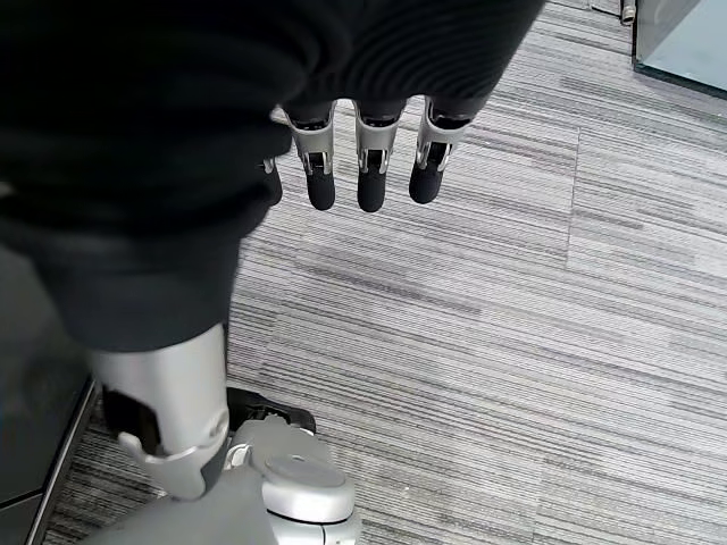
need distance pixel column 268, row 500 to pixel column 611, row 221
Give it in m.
~0.714 meters
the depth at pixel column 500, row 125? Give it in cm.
~68.6 centimeters
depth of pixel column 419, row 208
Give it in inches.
~25.2 inches
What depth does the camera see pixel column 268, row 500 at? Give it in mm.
~256 millimeters
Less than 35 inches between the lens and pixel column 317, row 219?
yes
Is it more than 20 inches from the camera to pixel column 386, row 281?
yes
